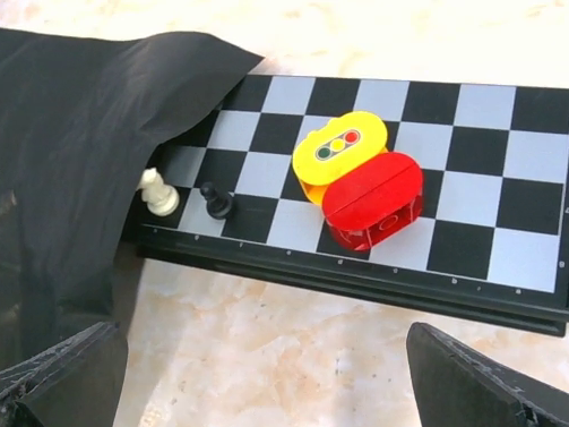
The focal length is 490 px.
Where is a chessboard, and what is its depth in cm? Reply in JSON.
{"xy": [474, 159], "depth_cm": 32.0}
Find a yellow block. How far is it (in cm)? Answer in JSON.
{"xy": [341, 151], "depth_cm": 31.1}
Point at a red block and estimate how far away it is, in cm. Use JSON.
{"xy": [374, 198], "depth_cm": 29.4}
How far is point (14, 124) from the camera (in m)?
0.497
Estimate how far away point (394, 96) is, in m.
0.353
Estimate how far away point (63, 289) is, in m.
0.338
